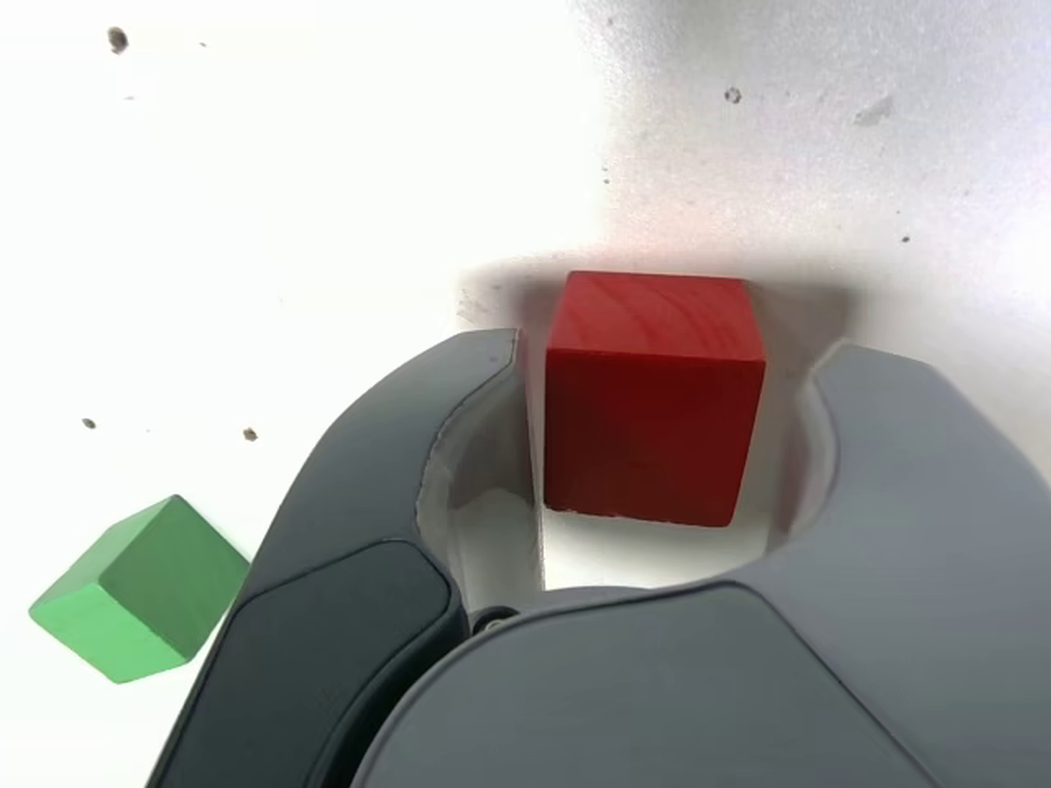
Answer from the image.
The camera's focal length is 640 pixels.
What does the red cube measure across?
39 millimetres
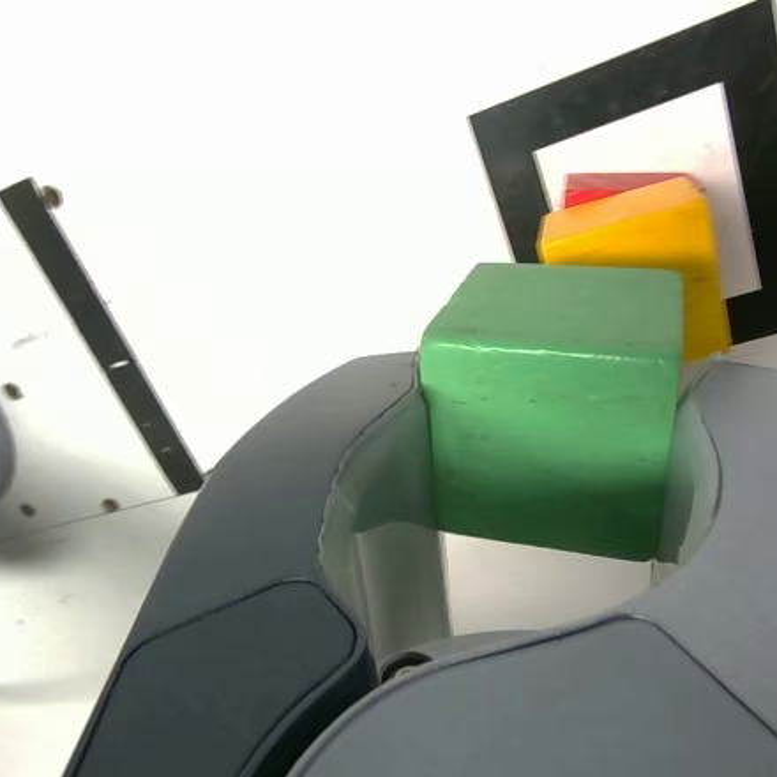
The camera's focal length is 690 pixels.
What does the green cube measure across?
37 millimetres
